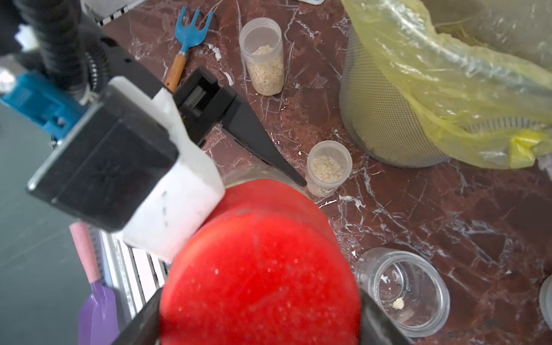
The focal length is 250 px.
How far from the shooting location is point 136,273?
1.435 feet

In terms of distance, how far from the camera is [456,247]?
1.338 feet

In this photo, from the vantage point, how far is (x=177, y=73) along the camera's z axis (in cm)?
48.6

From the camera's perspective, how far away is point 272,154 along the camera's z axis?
16.3 cm

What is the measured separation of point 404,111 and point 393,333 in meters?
0.241

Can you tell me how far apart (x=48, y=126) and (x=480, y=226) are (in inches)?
20.05

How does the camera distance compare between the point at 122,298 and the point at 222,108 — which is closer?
the point at 222,108

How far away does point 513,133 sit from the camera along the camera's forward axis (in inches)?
9.16

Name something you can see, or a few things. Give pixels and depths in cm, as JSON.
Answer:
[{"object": "bin", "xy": [393, 112], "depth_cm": 28.4}]

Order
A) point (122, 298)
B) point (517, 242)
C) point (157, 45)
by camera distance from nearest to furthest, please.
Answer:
point (517, 242)
point (122, 298)
point (157, 45)

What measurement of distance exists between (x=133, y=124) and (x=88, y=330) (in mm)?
504

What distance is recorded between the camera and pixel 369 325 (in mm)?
82

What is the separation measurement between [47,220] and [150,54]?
0.373 metres

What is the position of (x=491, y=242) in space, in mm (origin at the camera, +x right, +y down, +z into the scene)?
(312, 93, 405)

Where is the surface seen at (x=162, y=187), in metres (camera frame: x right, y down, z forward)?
(-0.032, 0.004, 0.070)

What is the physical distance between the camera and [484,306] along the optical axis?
39.1 centimetres

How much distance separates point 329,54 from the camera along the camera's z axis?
0.484 meters

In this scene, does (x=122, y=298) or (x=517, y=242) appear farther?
(x=122, y=298)
